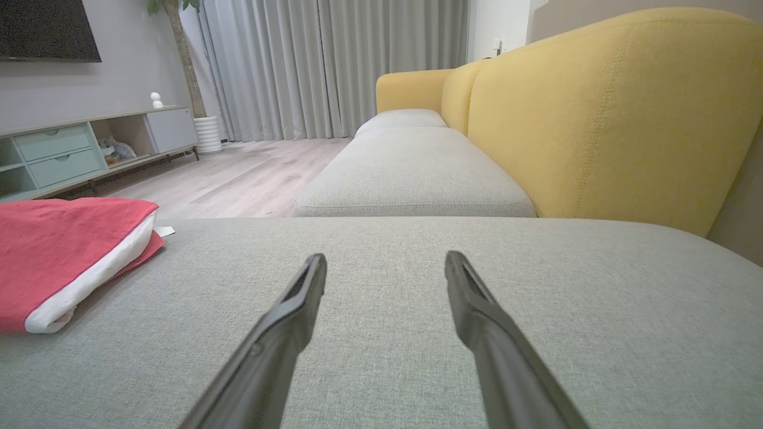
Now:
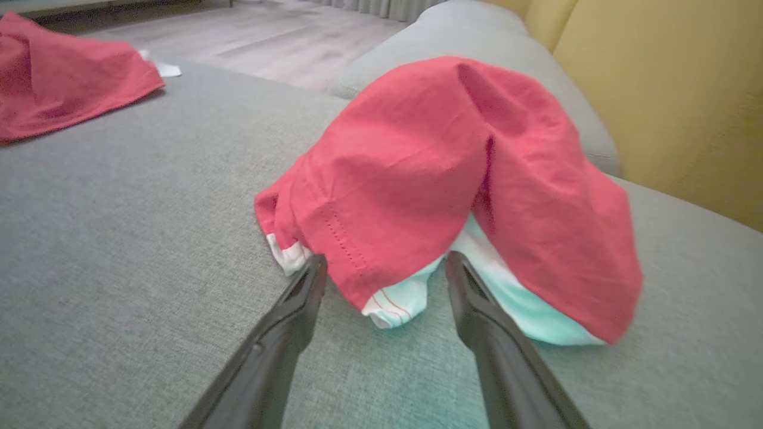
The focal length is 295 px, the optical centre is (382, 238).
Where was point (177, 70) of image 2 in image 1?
[171, 229]
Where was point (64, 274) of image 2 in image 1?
[124, 386]
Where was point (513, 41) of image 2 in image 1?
[430, 135]
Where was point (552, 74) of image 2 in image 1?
[464, 153]
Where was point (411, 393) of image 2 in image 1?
[369, 396]
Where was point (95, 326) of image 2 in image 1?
[153, 412]
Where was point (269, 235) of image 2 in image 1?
hidden
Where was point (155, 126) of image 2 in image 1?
[165, 274]
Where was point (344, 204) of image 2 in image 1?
hidden
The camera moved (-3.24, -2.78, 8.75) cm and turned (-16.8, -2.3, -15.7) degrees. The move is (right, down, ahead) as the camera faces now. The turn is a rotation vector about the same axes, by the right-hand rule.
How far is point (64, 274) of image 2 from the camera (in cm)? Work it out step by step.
In image 1: (124, 386)
Lens distortion: too large to triangulate
Depth ≈ 14.3 cm
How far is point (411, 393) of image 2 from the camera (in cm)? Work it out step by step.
In image 1: (369, 396)
Lens distortion: small
Without the rotation = (369, 396) rotated by (16.8, 2.3, 15.7) degrees = (355, 291)
Shift in y = 291 − 393 = -102 px
Pixels from centre = 291 − 238 = 53 px
Depth = (focal length × move down − pixels from centre × move ahead) ÷ shift = (295 × (-2.78) − 53 × 8.75) ÷ (-102) = (-820.1 − 463.75) ÷ (-102) = -1283.85 ÷ (-102) = 12.6 cm
